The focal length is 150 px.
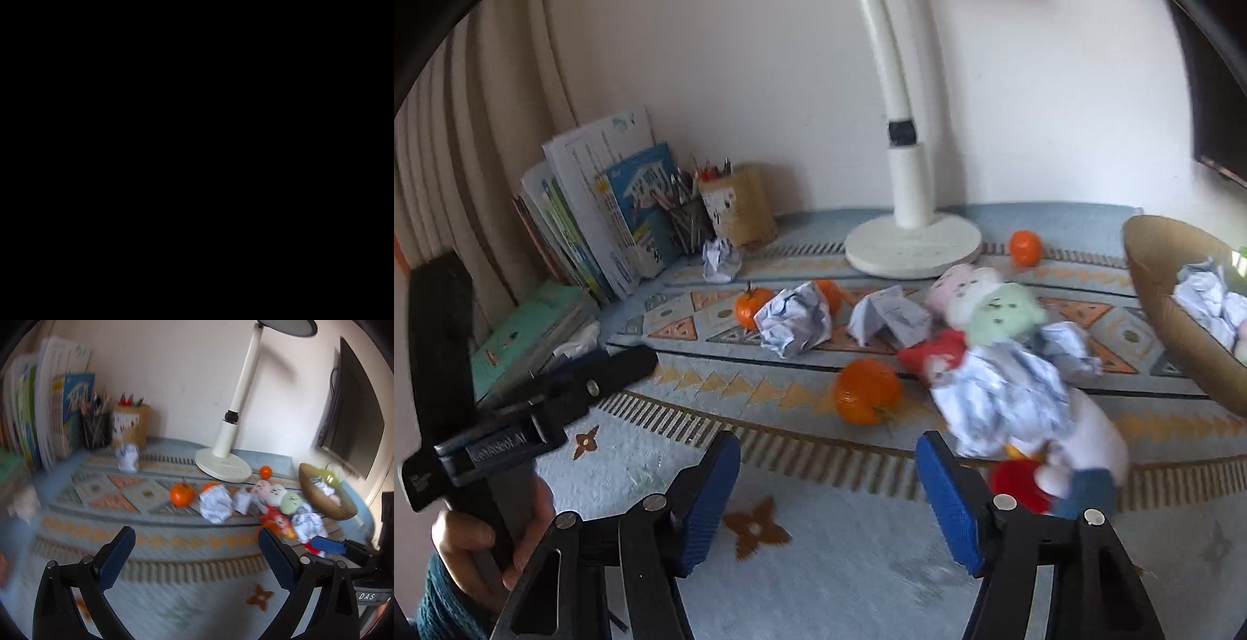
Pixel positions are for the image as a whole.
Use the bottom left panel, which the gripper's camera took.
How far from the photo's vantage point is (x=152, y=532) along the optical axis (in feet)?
0.63

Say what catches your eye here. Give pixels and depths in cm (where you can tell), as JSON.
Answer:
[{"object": "white tissue", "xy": [23, 502]}, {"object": "brown woven bowl", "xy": [320, 492], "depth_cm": 28.4}, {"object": "dark monitor", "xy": [354, 418]}, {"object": "white desk lamp", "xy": [223, 465], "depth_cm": 37.5}]

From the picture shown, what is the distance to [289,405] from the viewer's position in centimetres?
40.2

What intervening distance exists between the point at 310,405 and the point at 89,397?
0.75 m

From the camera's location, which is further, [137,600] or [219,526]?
[219,526]

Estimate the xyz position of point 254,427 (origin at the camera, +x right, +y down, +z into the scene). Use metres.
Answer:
(0.195, -0.188, 0.451)

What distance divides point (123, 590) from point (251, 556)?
0.576 feet

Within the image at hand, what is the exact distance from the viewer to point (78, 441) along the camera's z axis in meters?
0.30

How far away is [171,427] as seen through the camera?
421 millimetres

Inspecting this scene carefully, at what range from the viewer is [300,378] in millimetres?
337

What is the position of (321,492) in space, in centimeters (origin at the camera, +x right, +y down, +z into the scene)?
(31.4, 2.1, 28.0)

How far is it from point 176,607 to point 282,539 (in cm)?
21.2

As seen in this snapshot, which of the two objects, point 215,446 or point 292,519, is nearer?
point 292,519

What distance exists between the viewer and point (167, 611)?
0.372 ft

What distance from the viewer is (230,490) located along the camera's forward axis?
0.32m

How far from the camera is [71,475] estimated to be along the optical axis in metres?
0.23

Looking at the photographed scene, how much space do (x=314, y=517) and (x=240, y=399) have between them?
0.31m

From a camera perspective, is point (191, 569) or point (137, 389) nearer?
point (191, 569)
